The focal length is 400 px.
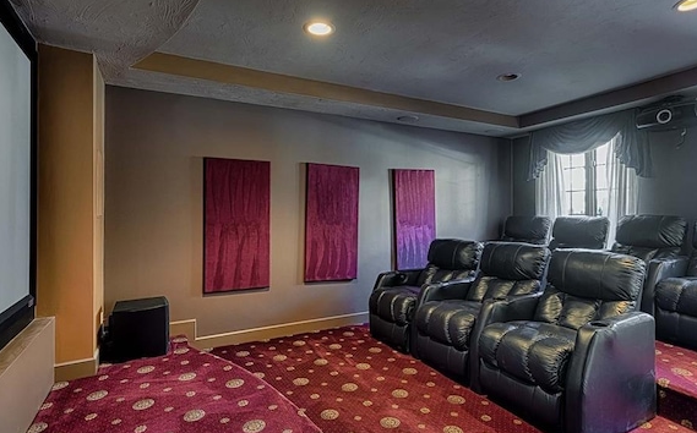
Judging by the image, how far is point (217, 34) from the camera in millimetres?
2884

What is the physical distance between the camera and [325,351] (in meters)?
3.86

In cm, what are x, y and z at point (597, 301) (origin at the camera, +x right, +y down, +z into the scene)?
(178, 61, 285)

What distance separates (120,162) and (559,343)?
374 cm

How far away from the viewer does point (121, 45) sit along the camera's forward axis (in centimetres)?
264

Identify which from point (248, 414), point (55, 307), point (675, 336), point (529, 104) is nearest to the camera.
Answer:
point (248, 414)

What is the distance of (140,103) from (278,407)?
2.97 metres

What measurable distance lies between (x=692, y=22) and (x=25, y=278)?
450 cm

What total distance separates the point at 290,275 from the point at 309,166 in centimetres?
121

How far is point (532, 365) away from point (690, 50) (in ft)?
9.37

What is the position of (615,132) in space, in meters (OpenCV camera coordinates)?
(3.07, -0.96, 4.54)

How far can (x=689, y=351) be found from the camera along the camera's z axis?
3.21m

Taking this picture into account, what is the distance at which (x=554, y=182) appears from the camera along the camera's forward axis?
547 centimetres

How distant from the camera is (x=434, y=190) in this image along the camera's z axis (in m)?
5.37

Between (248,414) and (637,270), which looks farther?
(637,270)

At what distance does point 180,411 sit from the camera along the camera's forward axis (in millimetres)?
2215

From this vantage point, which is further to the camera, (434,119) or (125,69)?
(434,119)

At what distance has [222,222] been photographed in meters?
4.03

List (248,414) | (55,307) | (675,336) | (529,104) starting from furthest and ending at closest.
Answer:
(529,104), (675,336), (55,307), (248,414)

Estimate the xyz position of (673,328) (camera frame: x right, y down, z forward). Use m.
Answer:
(2.77, 0.95, 3.38)

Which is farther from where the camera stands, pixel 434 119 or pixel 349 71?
pixel 434 119

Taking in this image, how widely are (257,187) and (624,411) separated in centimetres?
347

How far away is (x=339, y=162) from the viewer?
15.4 ft
